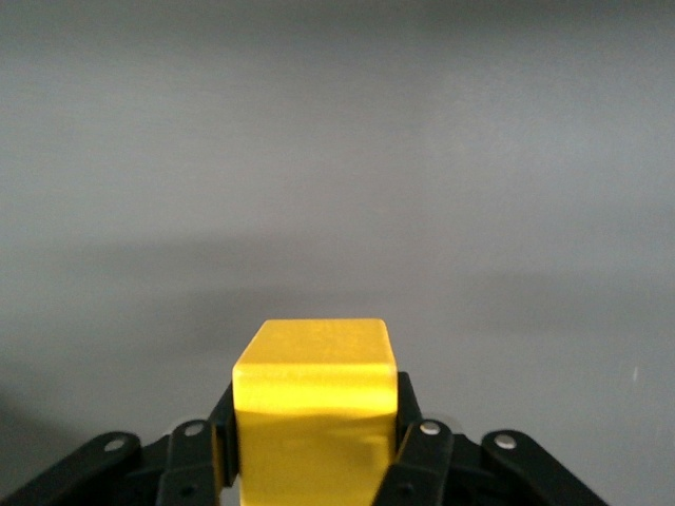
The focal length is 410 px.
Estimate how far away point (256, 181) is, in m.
0.355
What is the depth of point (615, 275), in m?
0.363
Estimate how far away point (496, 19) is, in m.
0.315
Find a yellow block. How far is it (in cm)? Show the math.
Pixel: (314, 380)
Edges: (235, 412), (396, 412)
Span in pixels = 396 - 235 = 161 px
Physical span ≈ 4.7 cm
Depth = focal length · physical span / span in pixels = 410 · 4.7 / 161 = 12.0 cm
